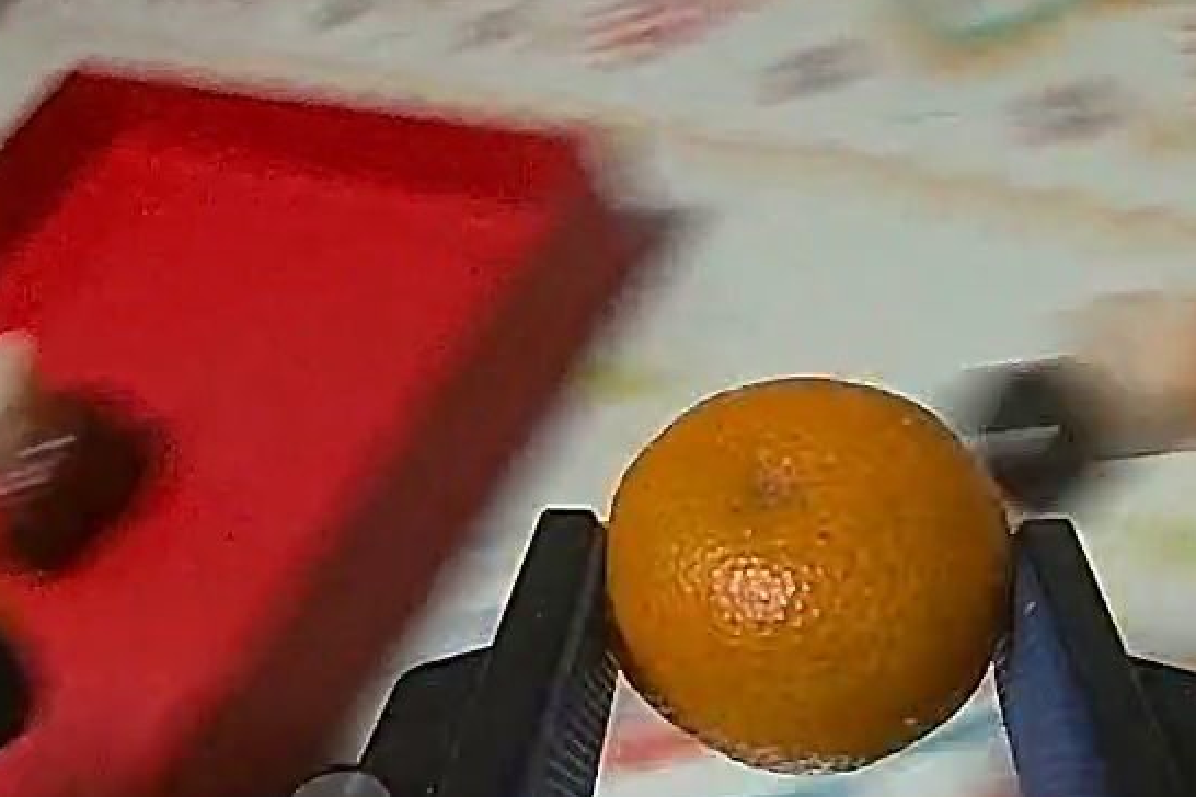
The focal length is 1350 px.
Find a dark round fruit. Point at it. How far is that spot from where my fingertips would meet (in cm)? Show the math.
Where the fingertips would meet: pixel (804, 570), depth ≈ 12.9 cm
Dark round fruit: pixel (1037, 425), depth ≈ 22.5 cm
Ahead = object depth - fingertip depth = 22.5 - 12.9 = 9.6 cm
Right of the fingertips ≈ 4.1 cm
Down from the fingertips ≈ 0.2 cm
Distance = √(ahead² + right² + down²) = √(9.6² + 4.1² + 0.2²) = 10.4 cm
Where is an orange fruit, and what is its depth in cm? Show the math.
Pixel: (807, 544)
Edge pixels: (605, 574), (1006, 574)
Size in the image = 1006 - 605 = 401 px
Real size ≈ 3.5 cm
Distance = focal length · real size / size in the image = 1350 · 3.5 / 401 = 11.8 cm
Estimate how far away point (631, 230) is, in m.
0.30
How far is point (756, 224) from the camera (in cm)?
31.1
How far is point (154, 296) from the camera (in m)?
0.35
